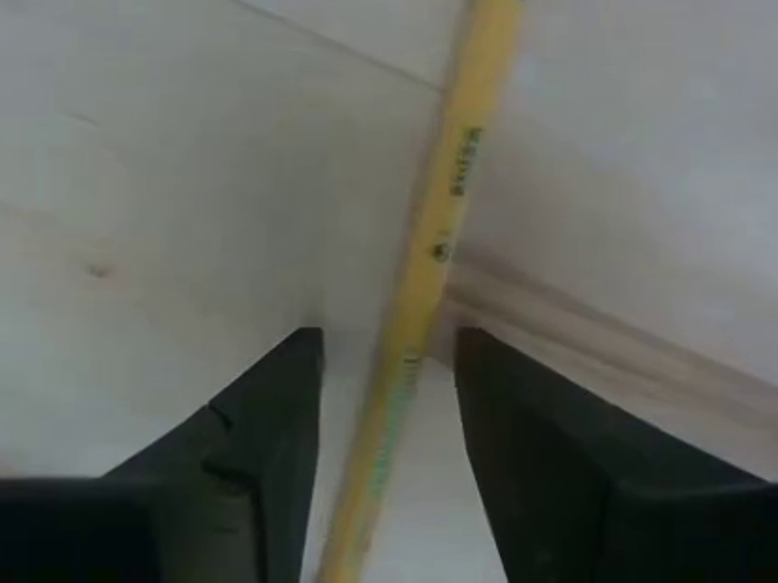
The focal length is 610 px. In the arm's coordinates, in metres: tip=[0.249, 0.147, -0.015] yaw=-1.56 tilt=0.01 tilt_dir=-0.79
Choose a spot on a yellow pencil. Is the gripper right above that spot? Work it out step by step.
Yellow pencil: pixel (442, 245)
Going straight down, the gripper lands at: (389, 348)
Gap right in the image ≈ 0.008 m
Gap up in the image ≈ 0.020 m
Image right, in the arm's axes = (cos(yaw), sin(yaw)) = (cos(-1.56), sin(-1.56)) = (0.011, -1.000)
Image up, in the arm's axes = (-sin(yaw), cos(yaw)) = (1.000, 0.011)
Move = gap right × image right + gap up × image up = 0.008 × (0.011, -1.000) + 0.020 × (1.000, 0.011) = (0.020, -0.008) m
Target = tip + move = (0.249, 0.147) + (0.020, -0.008) = (0.269, 0.139) m
Length of the move = √(0.020² + (-0.008)²) = 0.022 m
Lined up (within 0.02 m)? 0.022 ≥ 0.02, so no
